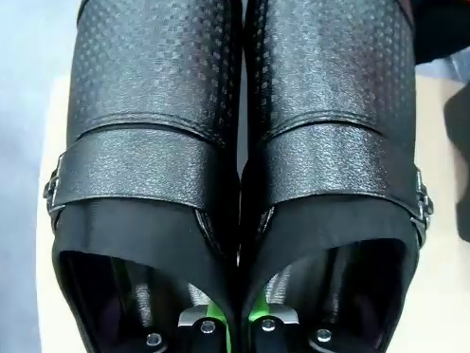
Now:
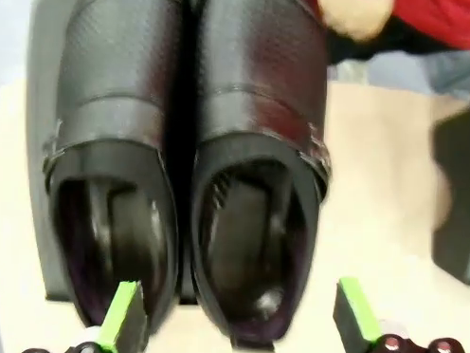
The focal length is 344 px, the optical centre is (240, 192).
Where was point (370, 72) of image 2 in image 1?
hidden
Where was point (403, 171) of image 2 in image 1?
[420, 147]
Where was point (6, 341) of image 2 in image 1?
[42, 308]
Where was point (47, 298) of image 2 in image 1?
hidden
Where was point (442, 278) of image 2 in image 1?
[468, 250]
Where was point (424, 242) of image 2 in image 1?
[449, 216]
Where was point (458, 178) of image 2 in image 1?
out of view
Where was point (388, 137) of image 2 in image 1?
hidden
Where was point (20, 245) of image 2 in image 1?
hidden
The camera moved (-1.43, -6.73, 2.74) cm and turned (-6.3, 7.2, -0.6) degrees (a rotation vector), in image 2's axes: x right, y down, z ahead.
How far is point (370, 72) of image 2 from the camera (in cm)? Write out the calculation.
Same point in image 1: hidden, so can't triangulate
Depth by eye ≈ 132.9 cm
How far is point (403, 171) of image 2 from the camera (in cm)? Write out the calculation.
Same point in image 1: (420, 147)
Lens distortion: too large to triangulate
Depth by eye ≈ 35.0 cm
